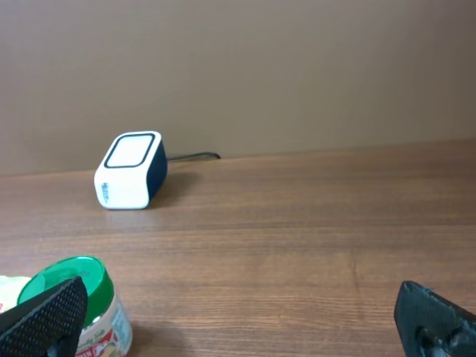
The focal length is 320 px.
Is the jar on the left or right of the gripper as seen in the photo? Answer in a sentence. I'd say left.
Would a 2.2 in advance of the TCP along its approach vector fall short of the jar? yep
Up or down in the image to point at the jar? Answer in a sentence. Shift down.
